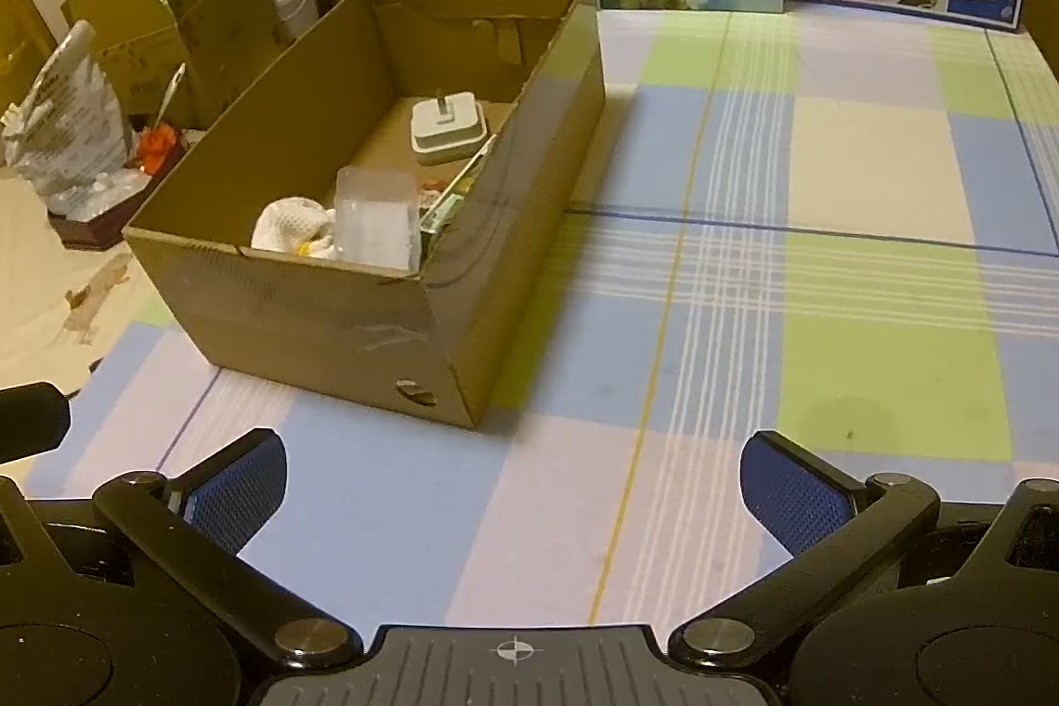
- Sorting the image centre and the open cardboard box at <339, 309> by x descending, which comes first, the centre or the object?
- the centre
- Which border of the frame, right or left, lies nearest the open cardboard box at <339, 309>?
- left
